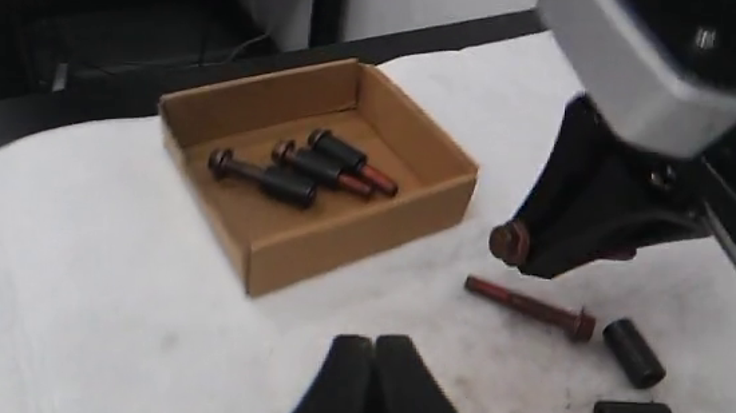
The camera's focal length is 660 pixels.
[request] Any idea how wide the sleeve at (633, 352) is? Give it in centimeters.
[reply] 1.8cm, roughly.
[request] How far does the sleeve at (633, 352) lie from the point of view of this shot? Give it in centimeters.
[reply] Estimated at 35.0cm.
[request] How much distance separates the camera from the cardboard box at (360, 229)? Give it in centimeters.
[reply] Roughly 37.5cm from the viewpoint.
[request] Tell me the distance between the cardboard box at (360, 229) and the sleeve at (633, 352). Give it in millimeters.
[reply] Close to 159mm.
